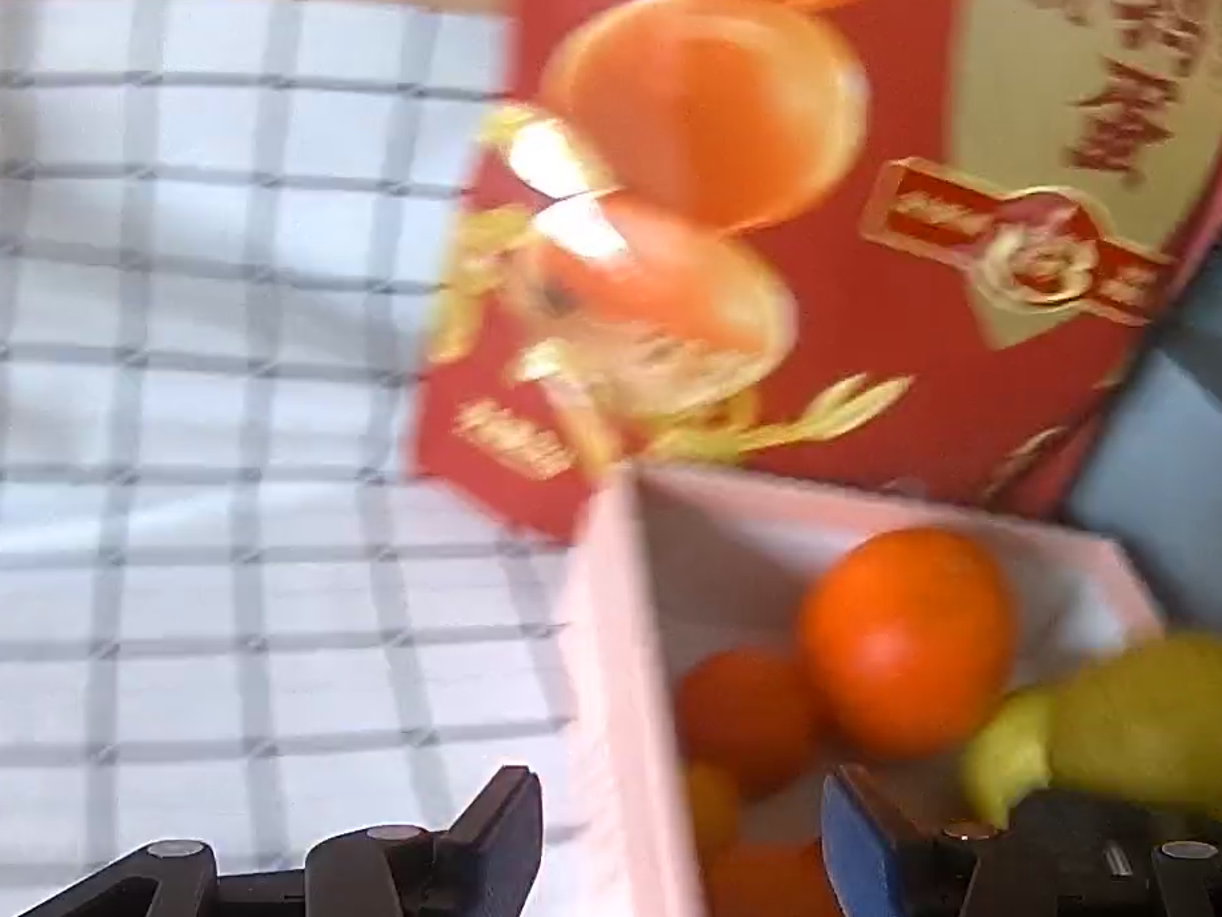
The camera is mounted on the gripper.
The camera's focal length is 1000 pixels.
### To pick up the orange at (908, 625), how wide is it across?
6.4 cm

